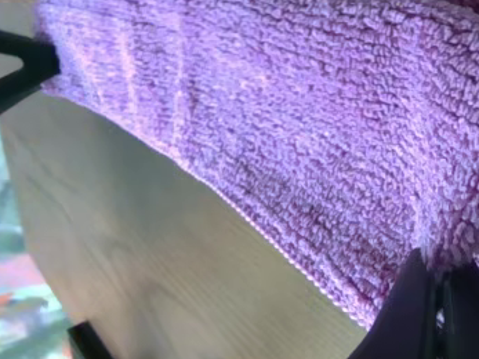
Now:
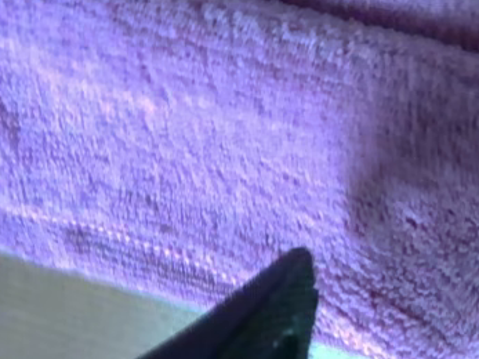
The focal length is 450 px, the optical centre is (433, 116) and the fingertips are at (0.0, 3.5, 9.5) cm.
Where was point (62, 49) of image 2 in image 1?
[225, 34]
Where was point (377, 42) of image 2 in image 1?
[403, 7]
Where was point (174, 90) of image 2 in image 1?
[276, 60]
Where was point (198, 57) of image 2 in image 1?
[290, 30]
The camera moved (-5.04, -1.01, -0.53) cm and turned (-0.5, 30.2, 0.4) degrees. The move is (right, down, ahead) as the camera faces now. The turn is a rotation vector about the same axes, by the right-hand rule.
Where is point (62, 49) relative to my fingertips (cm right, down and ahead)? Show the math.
In image 1: (225, 34)
Lens distortion: small
Corrected for the turn = (225, 34) rotated by (0.5, -30.2, -0.4) degrees = (-212, -16)
Disparity in x = -212 − 62 = -274 px
Pixels from centre = -212 − 433 = -645 px
Depth = (focal length × move right − pixels from centre × move ahead) ÷ disparity = (450 × (-5.04) − (-645) × (-0.53)) ÷ (-274) = (-2268 − 341.85) ÷ (-274) = -2609.85 ÷ (-274) = 9.5 cm
Right of the camera ≈ -8.0 cm
Down from the camera ≈ -1.5 cm
From the fingertips = (right, down, depth) − fingertips = (-8.0, -1.5, 9.5) − (0.0, 3.5, 9.5) = (-8.0, -5.0, 0.0) cm
Between the fingers? no
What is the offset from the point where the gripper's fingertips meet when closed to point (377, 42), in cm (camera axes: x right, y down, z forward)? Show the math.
In image 1: (403, 7)
Lens distortion: small
Corrected for the turn = (403, 7) rotated by (0.5, -30.2, -0.4) degrees = (128, -19)
Disparity in x = 128 − 377 = -249 px
Pixels from centre = 128 − 433 = -305 px
Depth = (focal length × move right − pixels from centre × move ahead) ÷ disparity = (450 × (-5.04) − (-305) × (-0.53)) ÷ (-249) = (-2268 − 161.65) ÷ (-249) = -2429.65 ÷ (-249) = 9.8 cm
Right of the camera = (x − centre x) × depth ÷ focal length = (377 − 433) × 9.8 ÷ 450 = -1.2 cm
Down from the camera = (y − centre y) × depth ÷ focal length = (42 − 116) × 9.8 ÷ 450 = -1.6 cm
From the fingertips = (right, down, depth) − fingertips = (-1.2, -1.6, 9.8) − (0.0, 3.5, 9.5) = (-1.2, -5.1, 0.3) cm
Between the fingers? no
